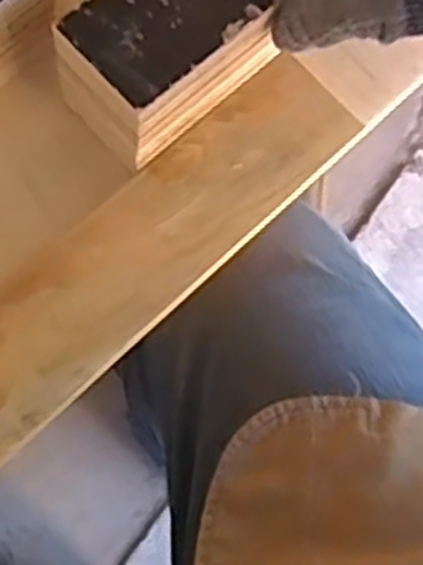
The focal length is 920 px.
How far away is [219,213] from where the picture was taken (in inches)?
18.35

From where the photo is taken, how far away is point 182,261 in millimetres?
460

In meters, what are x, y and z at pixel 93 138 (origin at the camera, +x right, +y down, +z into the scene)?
(-0.061, -0.075, 0.474)

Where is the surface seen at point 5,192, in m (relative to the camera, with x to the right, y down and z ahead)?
(-0.107, -0.046, 0.469)

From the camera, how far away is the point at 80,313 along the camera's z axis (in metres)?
0.442

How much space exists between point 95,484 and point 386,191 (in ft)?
1.573

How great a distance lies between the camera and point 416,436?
504mm

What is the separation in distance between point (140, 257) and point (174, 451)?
154 millimetres

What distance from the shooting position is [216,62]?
1.356 feet

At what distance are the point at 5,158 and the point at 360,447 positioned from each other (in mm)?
237

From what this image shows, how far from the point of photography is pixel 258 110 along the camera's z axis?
1.566 ft

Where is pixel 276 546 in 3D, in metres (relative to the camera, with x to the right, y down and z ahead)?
(0.031, 0.127, 0.476)

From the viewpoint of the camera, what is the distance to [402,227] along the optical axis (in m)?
1.120

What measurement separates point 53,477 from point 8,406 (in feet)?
2.026

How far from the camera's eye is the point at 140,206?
455 mm

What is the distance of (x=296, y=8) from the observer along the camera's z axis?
404 mm
